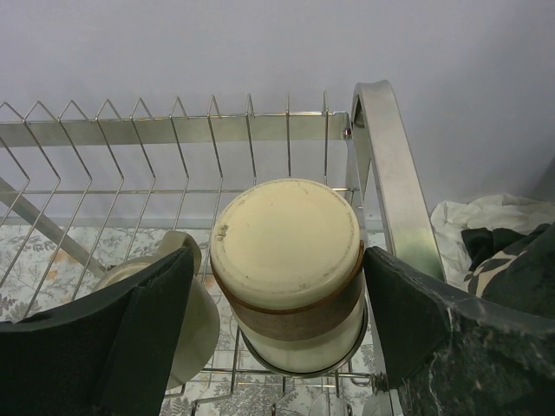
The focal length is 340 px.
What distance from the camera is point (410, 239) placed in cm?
14.8

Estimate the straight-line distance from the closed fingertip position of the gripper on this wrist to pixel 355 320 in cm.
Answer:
4.9

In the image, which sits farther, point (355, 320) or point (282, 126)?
point (282, 126)

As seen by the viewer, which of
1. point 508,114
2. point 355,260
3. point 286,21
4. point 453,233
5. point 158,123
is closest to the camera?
point 355,260

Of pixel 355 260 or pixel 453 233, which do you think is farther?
pixel 453 233

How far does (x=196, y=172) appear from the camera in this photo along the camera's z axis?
58.4 centimetres

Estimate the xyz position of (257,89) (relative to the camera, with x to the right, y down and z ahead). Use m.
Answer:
(-0.029, -0.158, 0.438)

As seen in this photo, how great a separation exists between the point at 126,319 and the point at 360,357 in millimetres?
491

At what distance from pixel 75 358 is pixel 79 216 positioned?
29.25 inches

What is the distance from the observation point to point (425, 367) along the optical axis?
0.285 feet

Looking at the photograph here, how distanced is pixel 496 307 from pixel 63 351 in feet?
0.309

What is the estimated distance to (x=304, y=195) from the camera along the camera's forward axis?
15.5cm

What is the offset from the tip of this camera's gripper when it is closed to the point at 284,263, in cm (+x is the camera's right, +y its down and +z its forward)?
(0.2, 0.2, -1.4)

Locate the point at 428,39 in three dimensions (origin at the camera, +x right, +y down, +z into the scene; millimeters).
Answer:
(166, -194, 377)

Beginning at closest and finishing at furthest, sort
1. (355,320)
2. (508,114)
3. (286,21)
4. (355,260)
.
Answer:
(355,260), (355,320), (286,21), (508,114)

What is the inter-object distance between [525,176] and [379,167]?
1.697ft

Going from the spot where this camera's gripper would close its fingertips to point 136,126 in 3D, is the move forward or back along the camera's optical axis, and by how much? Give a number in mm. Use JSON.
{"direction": "forward", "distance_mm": 121}

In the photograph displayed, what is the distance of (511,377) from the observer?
5.7 centimetres

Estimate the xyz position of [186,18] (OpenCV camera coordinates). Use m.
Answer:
(-0.103, -0.212, 0.369)

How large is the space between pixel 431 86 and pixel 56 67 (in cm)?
47.2

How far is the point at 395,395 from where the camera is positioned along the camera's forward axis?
11.0 centimetres

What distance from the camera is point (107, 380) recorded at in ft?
0.248

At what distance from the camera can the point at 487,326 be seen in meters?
0.062

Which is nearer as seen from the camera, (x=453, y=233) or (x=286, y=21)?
(x=286, y=21)

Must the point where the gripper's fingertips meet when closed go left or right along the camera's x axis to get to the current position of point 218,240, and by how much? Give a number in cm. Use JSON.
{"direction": "left", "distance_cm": 2.5}

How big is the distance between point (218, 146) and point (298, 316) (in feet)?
1.459

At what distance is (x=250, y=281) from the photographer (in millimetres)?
131
